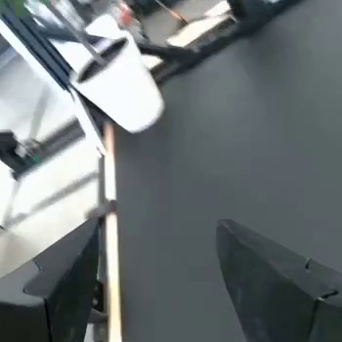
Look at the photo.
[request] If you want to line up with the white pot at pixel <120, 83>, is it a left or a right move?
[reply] Left.
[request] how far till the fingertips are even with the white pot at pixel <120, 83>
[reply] 43.8 centimeters.
